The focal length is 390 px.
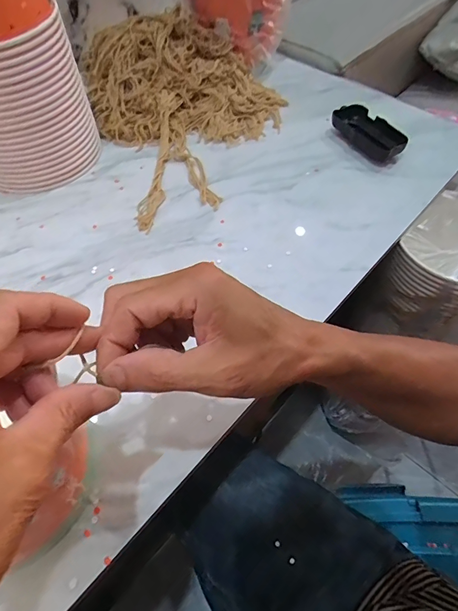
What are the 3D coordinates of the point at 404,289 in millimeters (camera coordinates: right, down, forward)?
(223, -20, 501)

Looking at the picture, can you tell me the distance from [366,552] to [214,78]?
658mm

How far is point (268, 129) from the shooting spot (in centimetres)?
57.1

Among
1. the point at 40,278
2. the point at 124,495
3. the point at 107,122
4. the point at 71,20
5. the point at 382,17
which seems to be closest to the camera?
the point at 124,495

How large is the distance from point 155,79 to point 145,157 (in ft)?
0.38

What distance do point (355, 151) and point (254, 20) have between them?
255 millimetres

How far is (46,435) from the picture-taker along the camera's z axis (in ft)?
0.55

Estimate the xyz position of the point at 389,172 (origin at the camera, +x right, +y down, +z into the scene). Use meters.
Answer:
(0.211, -0.174, 0.516)

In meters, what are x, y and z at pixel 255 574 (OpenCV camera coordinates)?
(0.030, 0.304, 0.445)

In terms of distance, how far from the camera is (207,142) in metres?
0.55

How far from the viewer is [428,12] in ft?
3.88

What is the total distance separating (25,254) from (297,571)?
1.537 ft

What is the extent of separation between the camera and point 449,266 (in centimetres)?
44.8

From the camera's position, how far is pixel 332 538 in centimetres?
46.2

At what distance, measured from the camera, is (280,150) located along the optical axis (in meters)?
0.55

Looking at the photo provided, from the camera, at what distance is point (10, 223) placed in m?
0.47

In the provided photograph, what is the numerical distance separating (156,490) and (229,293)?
0.604 ft

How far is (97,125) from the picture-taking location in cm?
55.9

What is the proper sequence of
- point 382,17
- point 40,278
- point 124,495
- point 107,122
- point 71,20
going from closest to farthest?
point 124,495 → point 40,278 → point 107,122 → point 71,20 → point 382,17

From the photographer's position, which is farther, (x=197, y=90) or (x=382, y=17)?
(x=382, y=17)

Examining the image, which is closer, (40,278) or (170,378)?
(170,378)

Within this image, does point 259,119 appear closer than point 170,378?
No

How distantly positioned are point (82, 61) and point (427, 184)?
592mm
